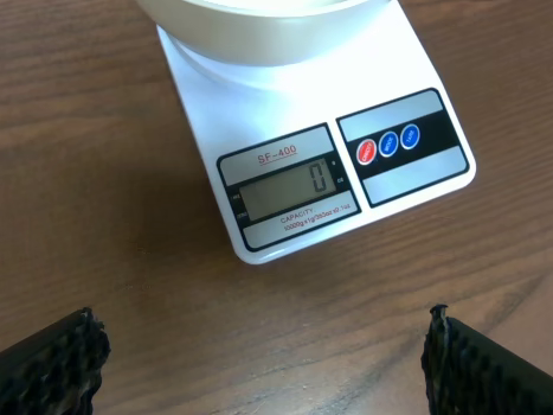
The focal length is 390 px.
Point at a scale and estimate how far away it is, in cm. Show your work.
Position in the image: (332, 144)
Edges: (199, 150), (432, 66)
Size in the image = sqrt((432 - 199)^2 + (150 - 66)^2) = 248 px
Actual size: about 15.0 cm
Depth = focal length * actual size / size in the image = 390 * 15.0 / 248 = 23.6 cm
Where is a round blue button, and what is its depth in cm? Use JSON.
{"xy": [411, 132], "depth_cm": 22.6}
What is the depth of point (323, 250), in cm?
22.5
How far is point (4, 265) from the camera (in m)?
0.21
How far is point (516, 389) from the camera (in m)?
0.07
